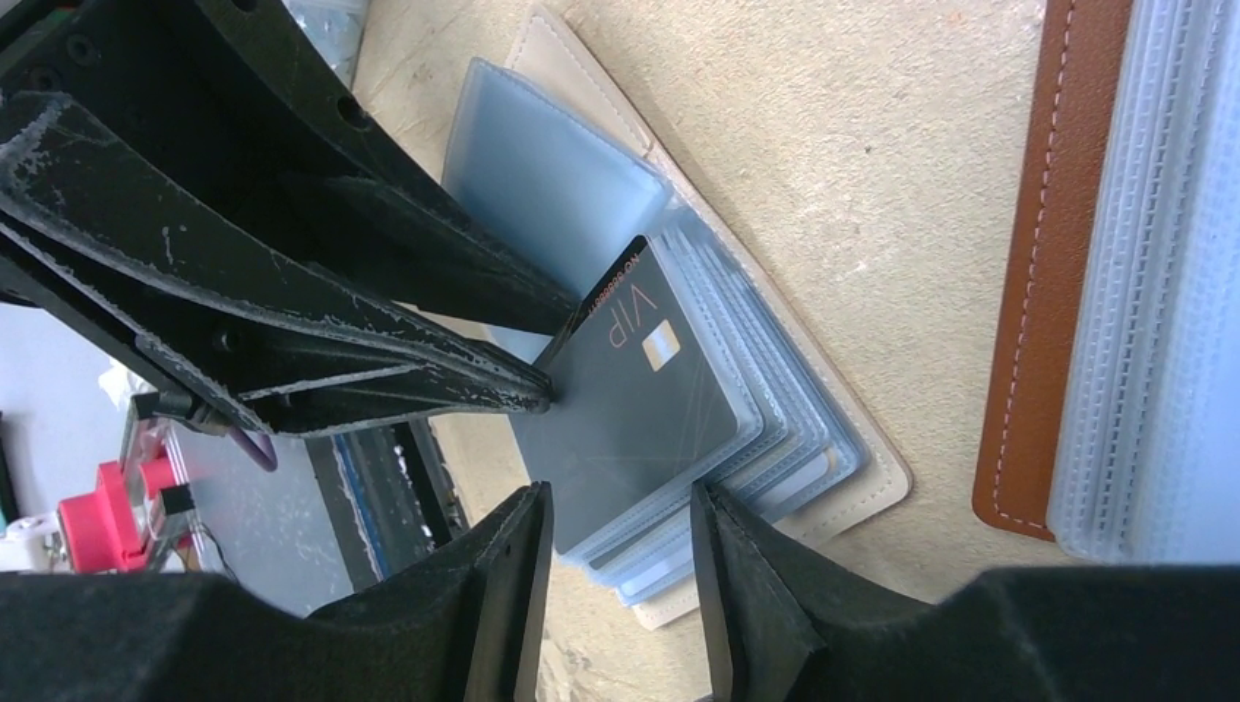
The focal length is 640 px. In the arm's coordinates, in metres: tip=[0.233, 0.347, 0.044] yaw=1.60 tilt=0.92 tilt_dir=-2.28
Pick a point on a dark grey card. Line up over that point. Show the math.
Dark grey card: at (639, 420)
Spot straight below the gripper: (660, 497)
Error right in the picture ≈ -0.007 m
Error up in the picture ≈ 0.018 m
Picture right, in the arm's axes = (cos(yaw), sin(yaw)) = (cos(1.60), sin(1.60)) = (-0.029, 1.000)
Picture up, in the arm's axes = (-sin(yaw), cos(yaw)) = (-1.000, -0.029)
Move = error right · picture right + error up · picture up = -0.007 · (-0.029, 1.000) + 0.018 · (-1.000, -0.029) = (-0.018, -0.008) m
Target = tip + move = (0.233, 0.347) + (-0.018, -0.008) = (0.215, 0.339) m
Length of the move = √((-0.018)² + (-0.008)²) = 0.01970 m
Lined up before the move (within 0.02 m)? 0.01970 < 0.02, so yes
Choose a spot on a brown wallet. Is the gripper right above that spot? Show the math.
Brown wallet: at (1036, 277)
Spot straight below the gripper: (660, 497)
Error right in the picture ≈ 0.074 m
Error up in the picture ≈ 0.056 m
Picture right, in the arm's axes = (cos(yaw), sin(yaw)) = (cos(1.60), sin(1.60)) = (-0.029, 1.000)
Picture up, in the arm's axes = (-sin(yaw), cos(yaw)) = (-1.000, -0.029)
Move = error right · picture right + error up · picture up = 0.074 · (-0.029, 1.000) + 0.056 · (-1.000, -0.029) = (-0.058, 0.072) m
Target = tip + move = (0.233, 0.347) + (-0.058, 0.072) = (0.175, 0.419) m
Length of the move = √((-0.058)² + 0.072²) = 0.092 m
Lined up (within 0.02 m)? 0.092 ≥ 0.02, so no
